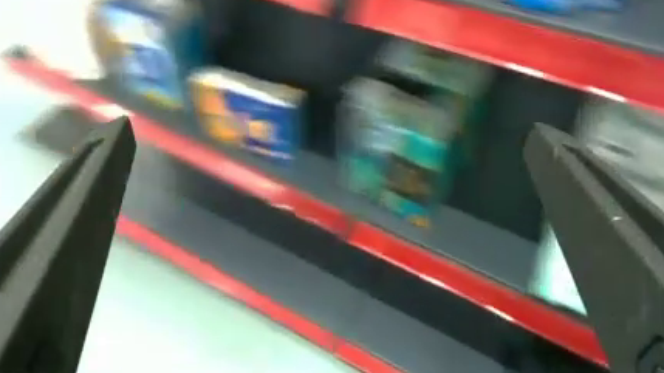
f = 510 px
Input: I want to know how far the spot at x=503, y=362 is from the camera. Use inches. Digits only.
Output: 37.3
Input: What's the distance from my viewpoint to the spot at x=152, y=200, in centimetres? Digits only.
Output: 111.7
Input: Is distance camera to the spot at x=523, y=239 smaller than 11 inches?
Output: No
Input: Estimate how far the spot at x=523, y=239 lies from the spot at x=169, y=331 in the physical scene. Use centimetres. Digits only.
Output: 74.7
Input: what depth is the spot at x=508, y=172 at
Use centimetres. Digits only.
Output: 78.6
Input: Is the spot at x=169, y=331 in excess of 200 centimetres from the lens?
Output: No
